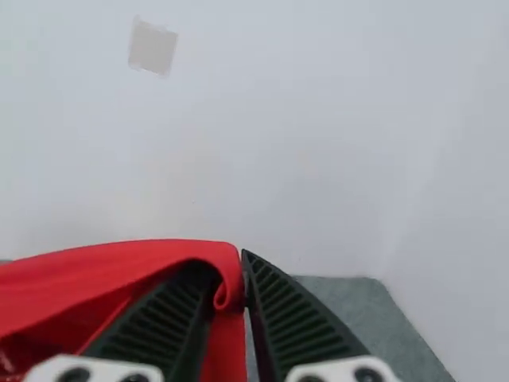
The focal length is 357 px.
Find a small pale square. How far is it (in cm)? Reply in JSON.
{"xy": [153, 45], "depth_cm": 49.6}
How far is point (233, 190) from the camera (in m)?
0.623
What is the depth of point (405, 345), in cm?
58.5
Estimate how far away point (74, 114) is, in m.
0.510
